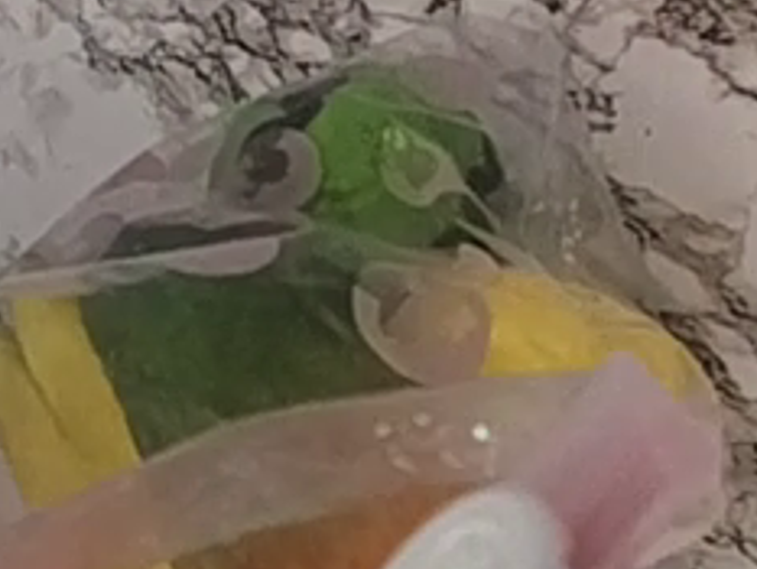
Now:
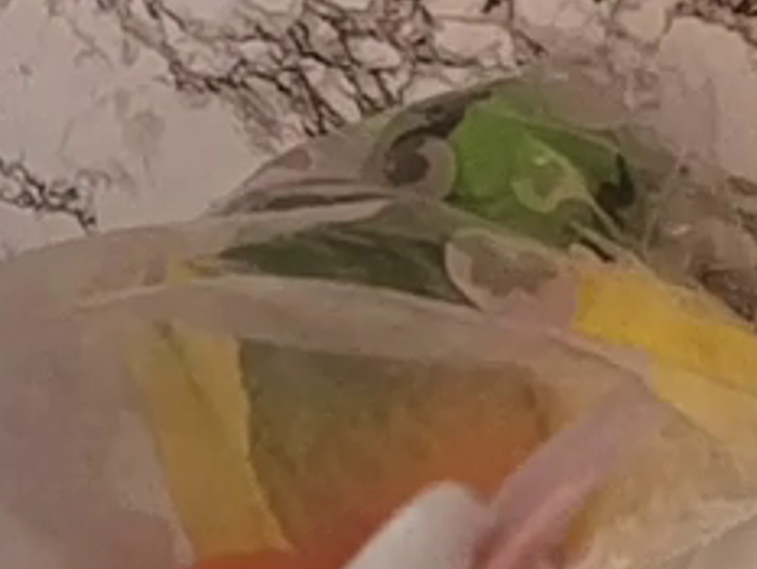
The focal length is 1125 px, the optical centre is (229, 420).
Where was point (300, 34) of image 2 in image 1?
[226, 19]
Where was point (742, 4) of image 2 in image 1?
[710, 30]
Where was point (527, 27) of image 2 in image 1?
[474, 33]
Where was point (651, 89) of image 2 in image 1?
[603, 110]
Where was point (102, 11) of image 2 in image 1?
out of view
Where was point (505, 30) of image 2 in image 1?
[449, 34]
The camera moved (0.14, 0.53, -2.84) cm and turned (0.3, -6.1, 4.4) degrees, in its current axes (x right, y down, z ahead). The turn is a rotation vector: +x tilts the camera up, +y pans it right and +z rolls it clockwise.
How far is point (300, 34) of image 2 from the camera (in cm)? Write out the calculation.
Same point in image 1: (226, 19)
Lens distortion: too large to triangulate
Estimated depth ≈ 41.5 cm
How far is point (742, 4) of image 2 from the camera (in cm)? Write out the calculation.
Same point in image 1: (710, 30)
Lens distortion: too large to triangulate
Estimated depth ≈ 28.8 cm
